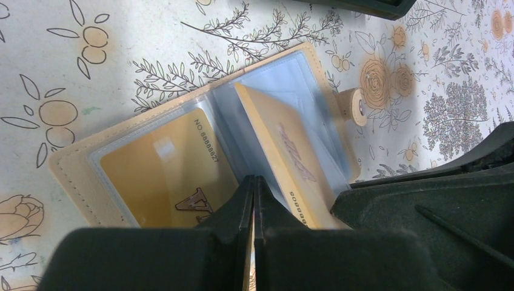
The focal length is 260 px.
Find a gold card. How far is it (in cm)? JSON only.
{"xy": [168, 171], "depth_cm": 12.4}
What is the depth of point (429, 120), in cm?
25.9
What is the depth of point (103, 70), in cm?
11.5
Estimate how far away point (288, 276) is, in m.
0.030
